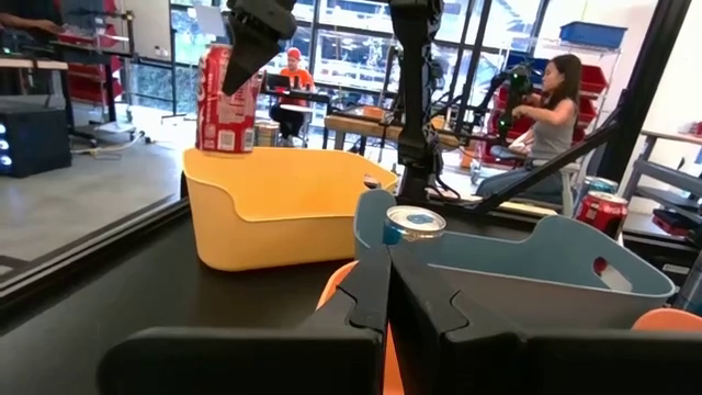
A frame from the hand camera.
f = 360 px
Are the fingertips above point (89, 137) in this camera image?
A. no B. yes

A

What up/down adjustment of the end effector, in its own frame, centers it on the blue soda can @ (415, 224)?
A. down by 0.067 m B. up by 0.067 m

A

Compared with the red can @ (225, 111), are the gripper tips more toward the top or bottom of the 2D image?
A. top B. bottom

B

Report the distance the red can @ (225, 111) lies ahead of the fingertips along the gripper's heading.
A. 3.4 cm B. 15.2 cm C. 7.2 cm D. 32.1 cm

D

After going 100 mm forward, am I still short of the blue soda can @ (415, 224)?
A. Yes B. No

A

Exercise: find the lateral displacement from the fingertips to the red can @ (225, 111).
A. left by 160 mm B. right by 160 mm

A

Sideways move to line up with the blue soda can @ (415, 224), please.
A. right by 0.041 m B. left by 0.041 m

A

